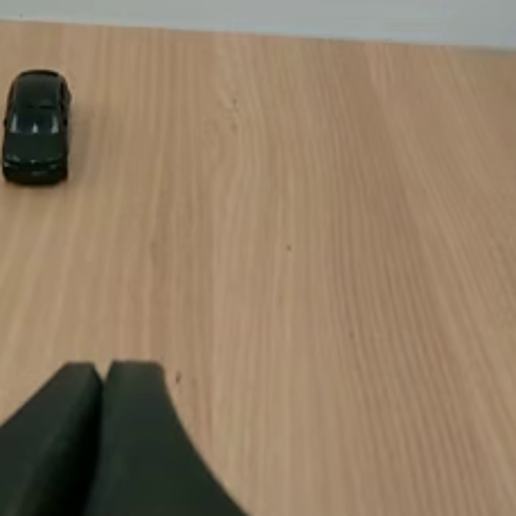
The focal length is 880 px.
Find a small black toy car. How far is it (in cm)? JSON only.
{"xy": [39, 102], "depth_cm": 38.0}
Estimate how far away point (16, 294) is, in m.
0.312
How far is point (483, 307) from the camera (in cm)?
32.3
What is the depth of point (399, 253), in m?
0.345
